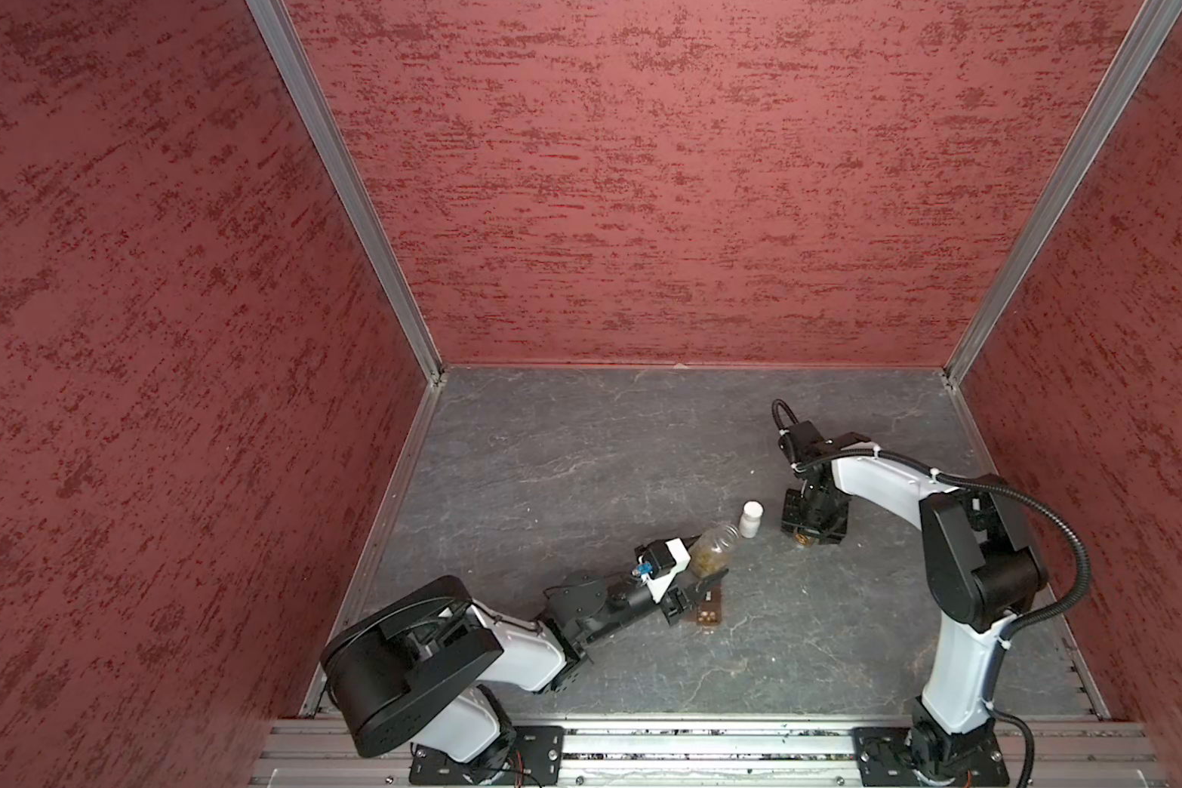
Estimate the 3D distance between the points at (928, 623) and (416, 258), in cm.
113.0
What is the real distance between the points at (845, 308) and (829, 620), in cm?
62.2
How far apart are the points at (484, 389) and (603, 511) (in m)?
0.416
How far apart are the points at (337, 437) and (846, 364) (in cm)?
104.7
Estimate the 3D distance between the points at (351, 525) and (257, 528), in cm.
23.2
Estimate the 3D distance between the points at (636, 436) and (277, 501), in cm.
60.8
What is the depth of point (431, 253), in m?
1.049
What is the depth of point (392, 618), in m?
0.459
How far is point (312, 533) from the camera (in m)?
0.869
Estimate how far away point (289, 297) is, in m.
0.809
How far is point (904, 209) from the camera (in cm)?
96.7
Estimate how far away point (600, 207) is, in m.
0.965
